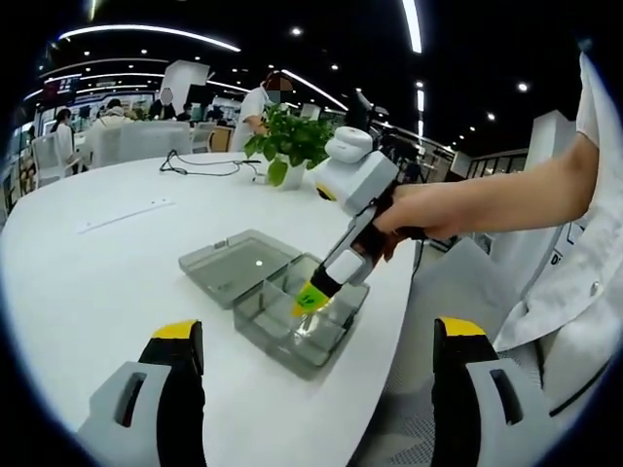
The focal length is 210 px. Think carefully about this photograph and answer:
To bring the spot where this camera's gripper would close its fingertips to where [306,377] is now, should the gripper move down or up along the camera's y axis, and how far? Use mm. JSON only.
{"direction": "down", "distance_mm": 100}

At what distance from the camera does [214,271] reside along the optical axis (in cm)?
25.1

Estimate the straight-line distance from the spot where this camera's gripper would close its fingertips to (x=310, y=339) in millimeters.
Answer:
139

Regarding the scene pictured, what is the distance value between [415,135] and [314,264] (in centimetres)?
580.1

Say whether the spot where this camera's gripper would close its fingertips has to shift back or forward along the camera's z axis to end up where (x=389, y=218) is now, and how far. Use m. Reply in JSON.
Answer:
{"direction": "forward", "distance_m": 0.056}

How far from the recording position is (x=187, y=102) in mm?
2578

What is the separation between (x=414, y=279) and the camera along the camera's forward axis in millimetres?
417

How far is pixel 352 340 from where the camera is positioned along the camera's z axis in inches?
9.64

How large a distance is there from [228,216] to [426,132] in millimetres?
6196

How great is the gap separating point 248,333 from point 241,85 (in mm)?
5984

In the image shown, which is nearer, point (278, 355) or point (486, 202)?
point (486, 202)

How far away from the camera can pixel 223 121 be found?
171.30 inches

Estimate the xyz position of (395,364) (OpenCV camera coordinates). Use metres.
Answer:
(0.109, 0.181, 0.222)

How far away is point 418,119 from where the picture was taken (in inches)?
175.29

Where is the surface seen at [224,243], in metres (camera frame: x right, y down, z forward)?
(-0.149, 0.019, 0.309)

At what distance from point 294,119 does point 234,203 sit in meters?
0.382

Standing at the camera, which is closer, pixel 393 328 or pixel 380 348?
pixel 380 348

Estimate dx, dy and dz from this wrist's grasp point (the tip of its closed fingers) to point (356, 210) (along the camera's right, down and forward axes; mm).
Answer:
(33, -78, 67)

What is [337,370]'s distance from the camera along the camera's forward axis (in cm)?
19.9

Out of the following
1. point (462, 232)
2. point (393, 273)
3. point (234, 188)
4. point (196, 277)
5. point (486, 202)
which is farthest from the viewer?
point (234, 188)

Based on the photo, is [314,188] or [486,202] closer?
[486,202]

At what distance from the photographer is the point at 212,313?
220 millimetres

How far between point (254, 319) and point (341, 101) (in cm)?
586.6

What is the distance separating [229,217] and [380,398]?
1.482 feet

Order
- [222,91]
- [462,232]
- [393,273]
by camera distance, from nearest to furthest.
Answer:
1. [462,232]
2. [393,273]
3. [222,91]

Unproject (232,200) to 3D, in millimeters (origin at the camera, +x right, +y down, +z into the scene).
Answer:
(-234, -87, 534)

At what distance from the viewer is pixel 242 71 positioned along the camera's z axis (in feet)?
12.925
